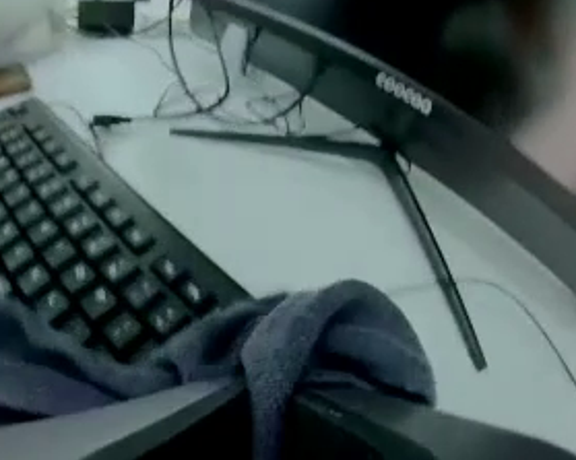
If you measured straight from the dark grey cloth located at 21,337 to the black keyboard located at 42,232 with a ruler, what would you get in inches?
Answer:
2.3
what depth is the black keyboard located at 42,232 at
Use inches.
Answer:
5.7
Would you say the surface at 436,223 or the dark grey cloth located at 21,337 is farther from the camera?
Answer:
surface at 436,223
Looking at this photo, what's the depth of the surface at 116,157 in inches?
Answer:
9.0
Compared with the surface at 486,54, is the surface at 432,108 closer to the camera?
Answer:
No.
